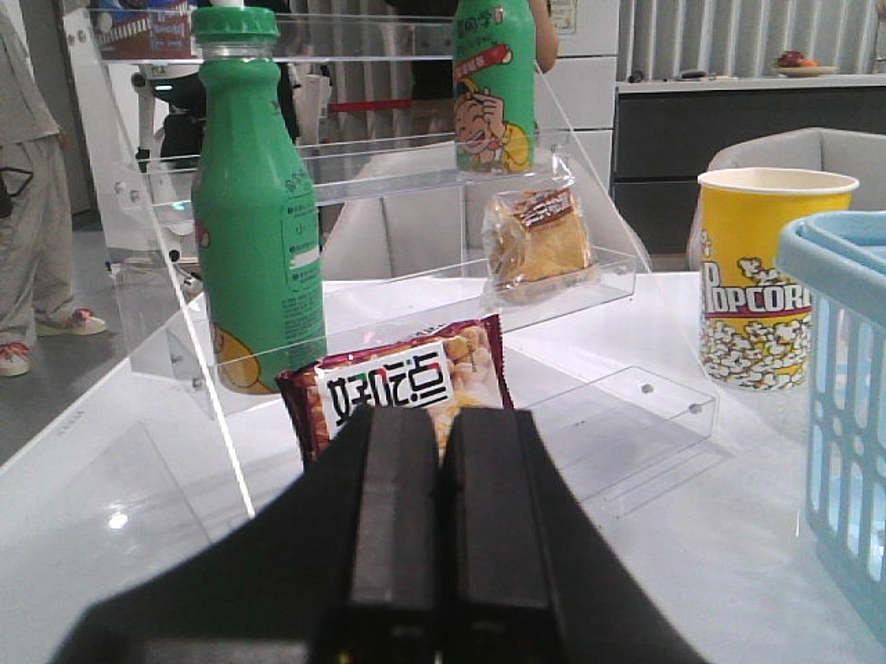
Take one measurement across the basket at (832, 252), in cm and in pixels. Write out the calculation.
True span: about 19.9 cm
Edges: (831, 212), (831, 573)
Span in pixels = 573 - 212 = 361 px
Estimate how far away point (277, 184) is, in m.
0.354
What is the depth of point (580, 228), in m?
0.513
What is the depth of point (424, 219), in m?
1.054
